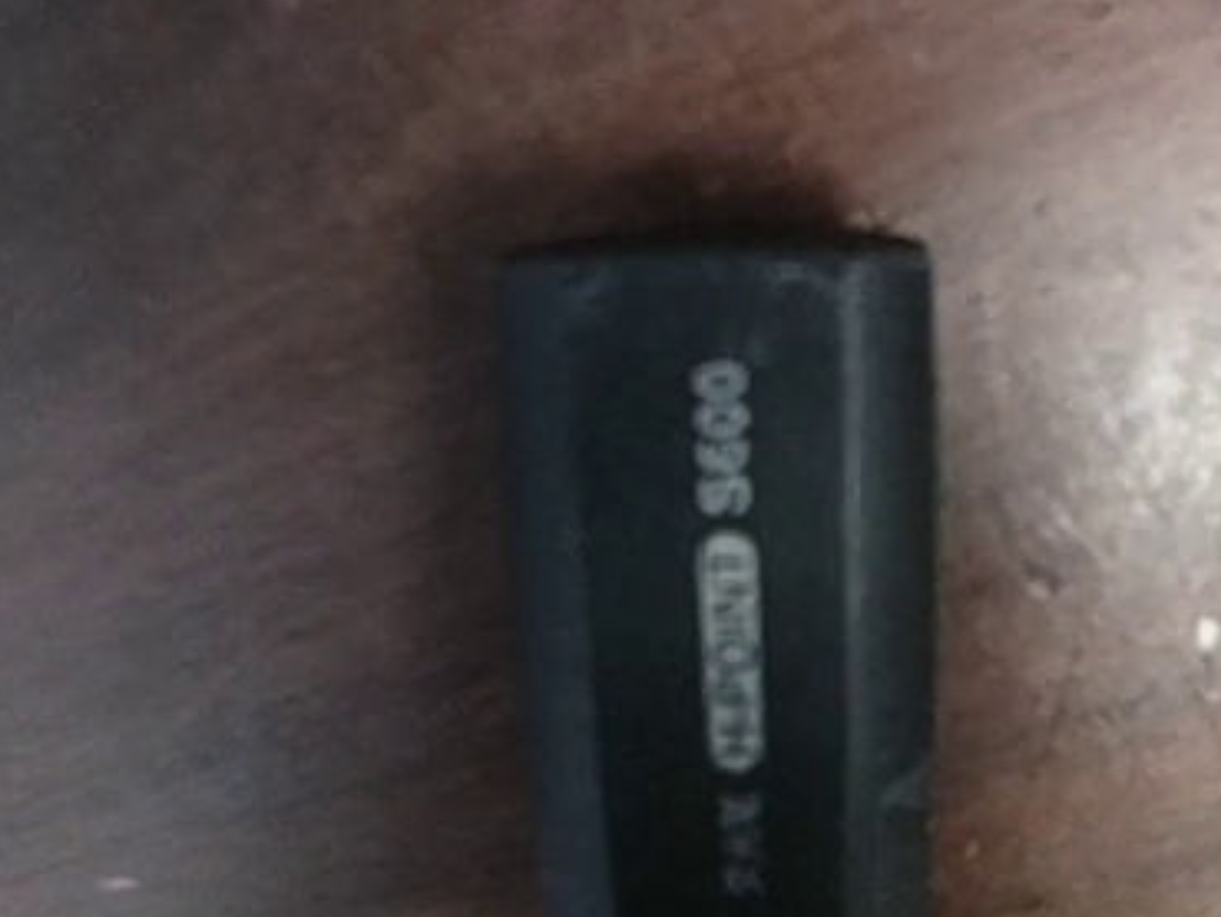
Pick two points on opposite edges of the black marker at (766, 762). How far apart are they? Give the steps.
Real size ≈ 2.5 cm
Edges: (534, 768), (928, 759)
Size in pixels = √((928 − 534)² + (768 − 759)²) = 394 px
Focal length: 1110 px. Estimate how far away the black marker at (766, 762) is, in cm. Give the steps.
Depth = focal length × real size / size in pixels = 1110 × 2.5 / 394 = 7.0 cm
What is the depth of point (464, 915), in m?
0.091
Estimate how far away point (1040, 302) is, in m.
0.068
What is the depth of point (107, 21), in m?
0.062
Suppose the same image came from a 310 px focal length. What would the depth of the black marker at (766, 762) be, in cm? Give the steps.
Depth = focal length × real size / size in pixels = 310 × 2.5 / 394 = 2.0 cm
